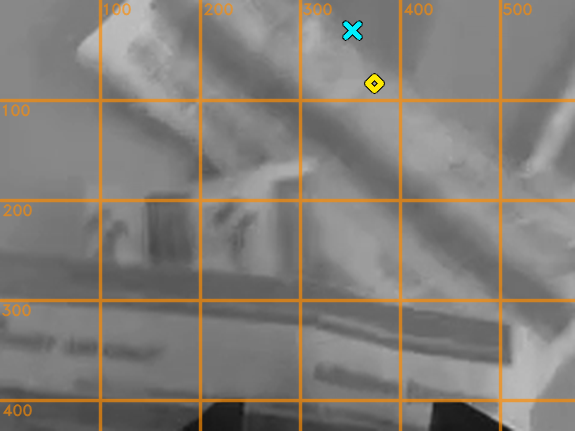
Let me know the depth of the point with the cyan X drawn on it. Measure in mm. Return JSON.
{"estimate_mm": 135}

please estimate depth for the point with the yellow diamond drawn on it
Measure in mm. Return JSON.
{"estimate_mm": 131}

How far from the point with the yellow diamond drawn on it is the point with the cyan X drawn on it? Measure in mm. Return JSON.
{"estimate_mm": 10}

